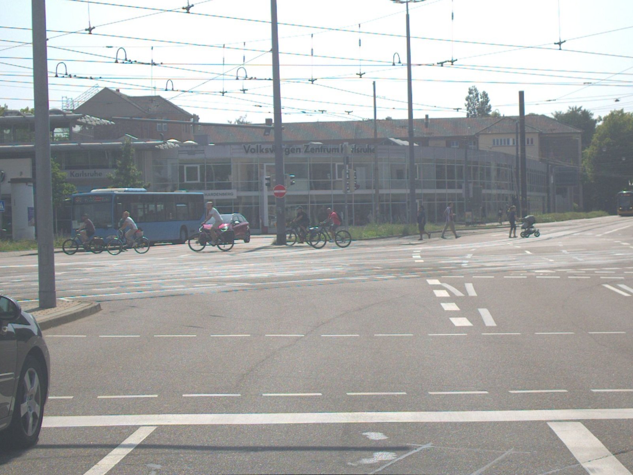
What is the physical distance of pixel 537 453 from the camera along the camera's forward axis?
8934 millimetres

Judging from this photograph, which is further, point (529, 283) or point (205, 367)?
point (529, 283)

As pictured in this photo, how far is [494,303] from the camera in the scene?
2298 centimetres

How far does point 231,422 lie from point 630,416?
9.94ft

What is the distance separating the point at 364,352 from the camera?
1525cm

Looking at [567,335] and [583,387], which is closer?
[583,387]

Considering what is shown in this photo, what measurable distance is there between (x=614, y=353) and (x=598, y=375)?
99.4 inches

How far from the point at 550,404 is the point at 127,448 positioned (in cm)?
379

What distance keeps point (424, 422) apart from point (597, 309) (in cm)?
1217

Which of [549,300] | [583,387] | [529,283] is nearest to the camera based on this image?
[583,387]

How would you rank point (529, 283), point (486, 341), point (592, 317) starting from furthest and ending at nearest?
point (529, 283), point (592, 317), point (486, 341)

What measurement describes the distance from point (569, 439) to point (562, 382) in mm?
3118

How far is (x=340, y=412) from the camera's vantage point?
10508 millimetres

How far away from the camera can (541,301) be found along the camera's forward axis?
2366 centimetres

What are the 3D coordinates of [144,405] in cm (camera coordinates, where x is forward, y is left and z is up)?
(1092, 138, -134)

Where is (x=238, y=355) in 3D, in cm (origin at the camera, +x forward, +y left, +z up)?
(1497, 86, -130)

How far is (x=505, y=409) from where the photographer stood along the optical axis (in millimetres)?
10785

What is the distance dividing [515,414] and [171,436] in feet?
9.10

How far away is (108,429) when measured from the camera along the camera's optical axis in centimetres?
972

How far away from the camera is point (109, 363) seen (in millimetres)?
13933

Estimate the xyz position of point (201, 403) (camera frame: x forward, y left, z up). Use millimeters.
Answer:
(11029, 935, -1343)

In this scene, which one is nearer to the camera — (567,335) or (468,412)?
(468,412)

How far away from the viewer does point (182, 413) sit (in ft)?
34.3
